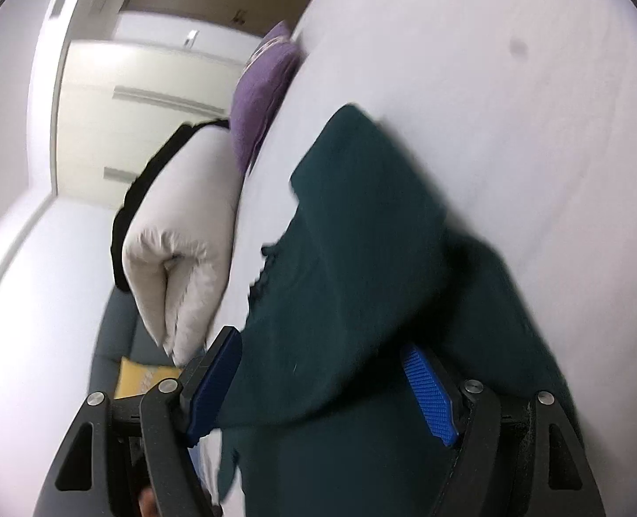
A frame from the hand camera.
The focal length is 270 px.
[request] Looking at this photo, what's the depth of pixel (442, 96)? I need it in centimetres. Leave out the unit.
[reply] 13.6
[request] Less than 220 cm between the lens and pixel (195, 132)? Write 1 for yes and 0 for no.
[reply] 1
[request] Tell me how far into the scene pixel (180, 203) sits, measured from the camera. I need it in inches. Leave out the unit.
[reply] 27.2
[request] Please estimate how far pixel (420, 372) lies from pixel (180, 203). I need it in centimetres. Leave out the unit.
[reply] 76.6
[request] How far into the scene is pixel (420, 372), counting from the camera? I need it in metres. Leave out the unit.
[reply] 0.092
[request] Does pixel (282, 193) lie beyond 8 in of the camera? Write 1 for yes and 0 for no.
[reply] 1
